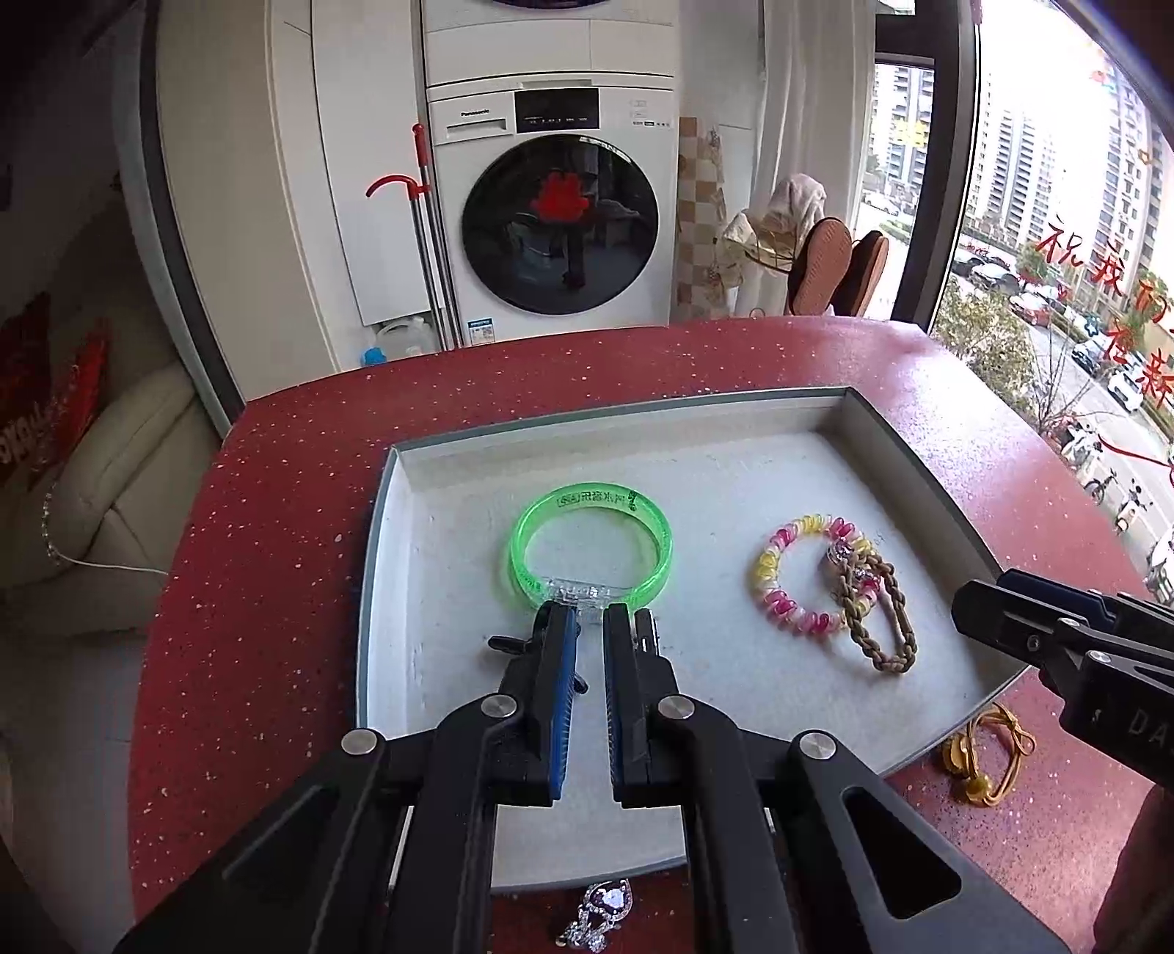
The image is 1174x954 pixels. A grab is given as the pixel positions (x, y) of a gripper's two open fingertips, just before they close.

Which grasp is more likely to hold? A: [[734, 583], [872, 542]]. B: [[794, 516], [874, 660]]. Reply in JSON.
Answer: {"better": "A", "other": "finger_hits_object"}

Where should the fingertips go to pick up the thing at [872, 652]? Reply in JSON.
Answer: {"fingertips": [[748, 562], [908, 601]]}

